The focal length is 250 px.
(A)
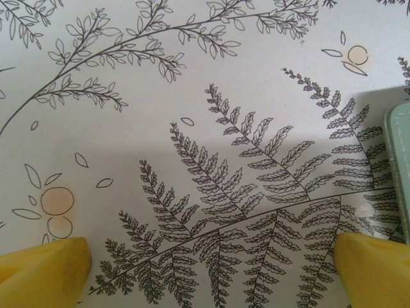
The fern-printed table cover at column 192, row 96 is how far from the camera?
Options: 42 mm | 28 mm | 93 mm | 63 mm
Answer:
93 mm
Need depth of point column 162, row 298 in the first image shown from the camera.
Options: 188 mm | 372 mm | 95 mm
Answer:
95 mm
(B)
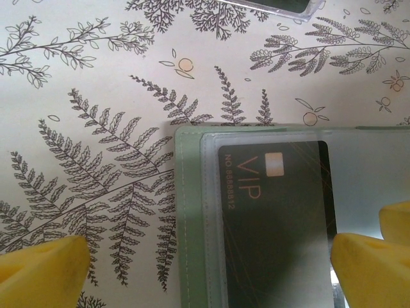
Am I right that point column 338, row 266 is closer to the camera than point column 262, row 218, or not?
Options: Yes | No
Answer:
Yes
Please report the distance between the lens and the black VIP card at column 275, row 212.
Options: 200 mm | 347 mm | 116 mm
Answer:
116 mm
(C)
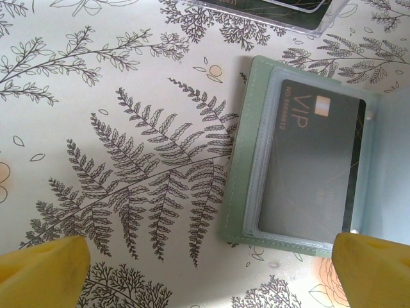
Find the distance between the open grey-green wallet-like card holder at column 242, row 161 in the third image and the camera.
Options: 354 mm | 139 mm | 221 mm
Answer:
139 mm
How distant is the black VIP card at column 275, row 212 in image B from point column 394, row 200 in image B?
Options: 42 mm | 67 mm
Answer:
67 mm
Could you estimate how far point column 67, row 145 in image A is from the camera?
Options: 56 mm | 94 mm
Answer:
94 mm
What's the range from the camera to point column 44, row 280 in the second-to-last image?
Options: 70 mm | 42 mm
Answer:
70 mm
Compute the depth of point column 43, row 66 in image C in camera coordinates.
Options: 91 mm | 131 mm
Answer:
131 mm
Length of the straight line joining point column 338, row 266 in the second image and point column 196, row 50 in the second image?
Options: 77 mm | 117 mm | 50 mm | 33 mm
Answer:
117 mm
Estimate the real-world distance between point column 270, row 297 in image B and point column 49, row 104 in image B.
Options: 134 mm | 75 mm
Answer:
134 mm
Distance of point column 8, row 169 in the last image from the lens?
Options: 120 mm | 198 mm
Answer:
120 mm
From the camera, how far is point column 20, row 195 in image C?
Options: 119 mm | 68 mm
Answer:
119 mm
